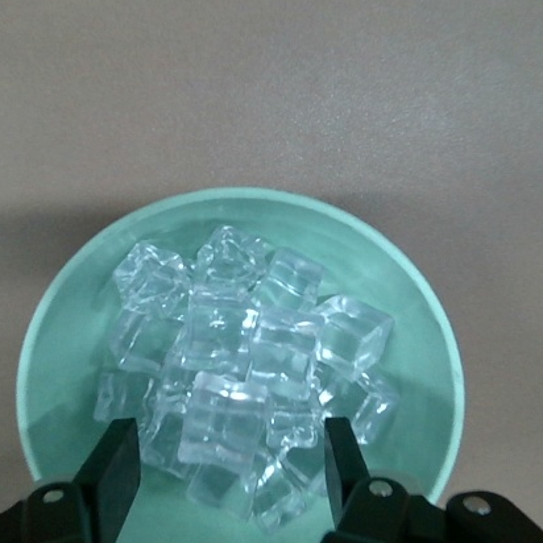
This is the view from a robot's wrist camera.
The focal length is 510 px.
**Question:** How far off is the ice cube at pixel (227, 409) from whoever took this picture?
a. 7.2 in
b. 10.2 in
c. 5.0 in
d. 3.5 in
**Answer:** a. 7.2 in

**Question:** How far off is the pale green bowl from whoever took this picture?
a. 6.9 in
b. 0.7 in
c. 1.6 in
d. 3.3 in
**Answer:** a. 6.9 in

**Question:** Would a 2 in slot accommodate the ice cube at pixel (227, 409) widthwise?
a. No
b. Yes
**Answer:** b. Yes

